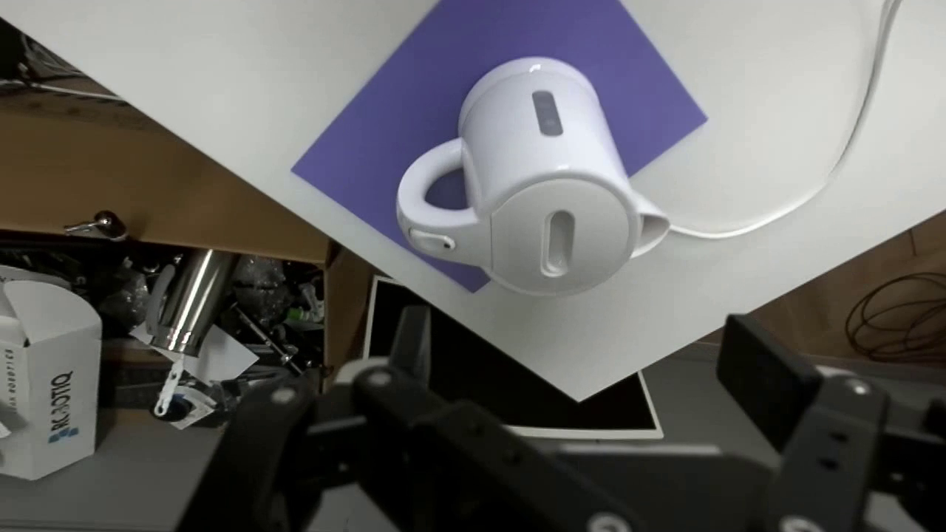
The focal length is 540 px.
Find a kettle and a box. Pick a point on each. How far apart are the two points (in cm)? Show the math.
Kettle: at (544, 155), depth ≈ 36.6 cm
Box: at (55, 391), depth ≈ 95.2 cm
Difference across the image ≈ 83.5 cm
Depth difference = 95.2 - 36.6 = 58.6 cm
Total distance = sqrt(difference across the image^2 + depth difference^2) = sqrt(83.5^2 + 58.6^2) = 102.0 cm
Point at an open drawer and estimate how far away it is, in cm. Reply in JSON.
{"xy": [222, 185], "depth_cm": 100.1}
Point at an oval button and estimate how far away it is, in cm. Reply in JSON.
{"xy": [431, 240], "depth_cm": 39.5}
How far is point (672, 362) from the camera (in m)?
1.810
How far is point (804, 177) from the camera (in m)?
0.583
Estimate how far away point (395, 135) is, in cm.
52.2
